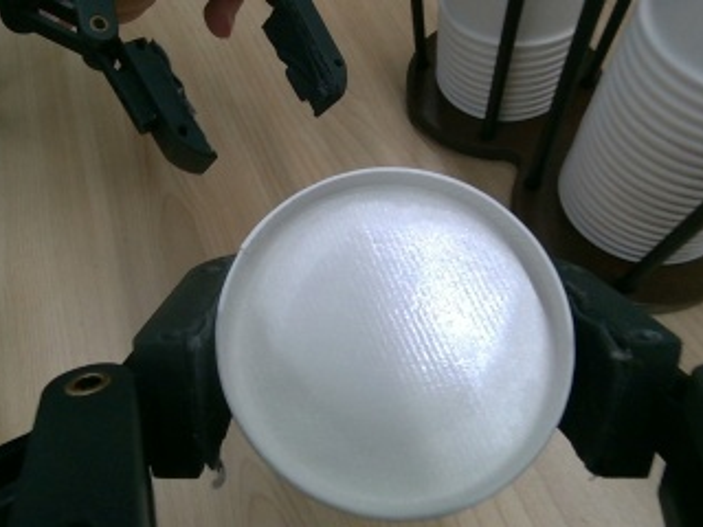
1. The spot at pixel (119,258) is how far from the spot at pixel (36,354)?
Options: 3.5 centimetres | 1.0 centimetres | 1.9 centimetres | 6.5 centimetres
6.5 centimetres
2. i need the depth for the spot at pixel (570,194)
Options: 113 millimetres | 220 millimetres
220 millimetres
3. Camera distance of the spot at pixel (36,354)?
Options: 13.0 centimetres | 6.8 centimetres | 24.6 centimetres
24.6 centimetres
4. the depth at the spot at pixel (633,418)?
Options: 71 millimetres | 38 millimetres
71 millimetres
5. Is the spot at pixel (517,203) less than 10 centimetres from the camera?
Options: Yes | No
No
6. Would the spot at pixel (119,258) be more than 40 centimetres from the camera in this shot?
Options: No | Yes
No
